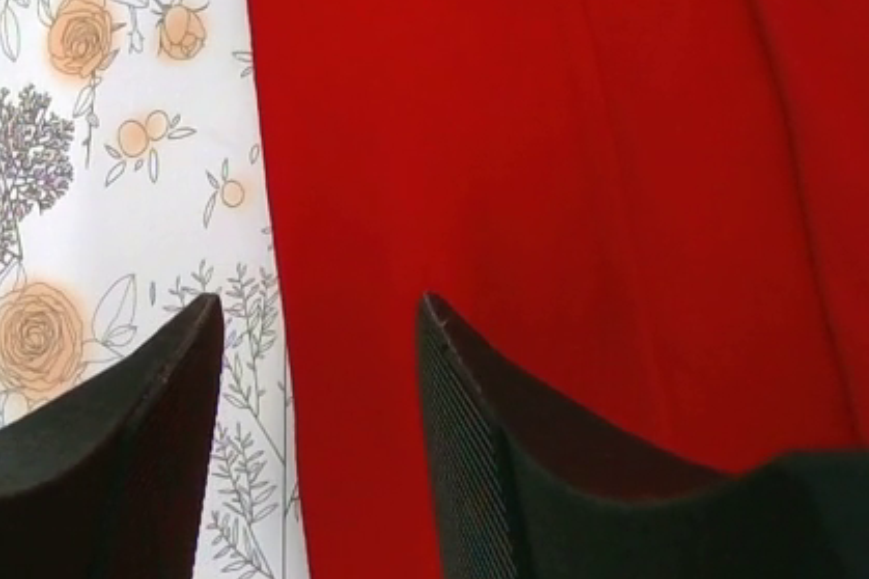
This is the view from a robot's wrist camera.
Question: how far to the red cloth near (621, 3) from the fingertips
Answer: 5.3 in in a straight line.

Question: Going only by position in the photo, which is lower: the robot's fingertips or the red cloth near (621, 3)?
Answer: The robot's fingertips are lower in the photo.

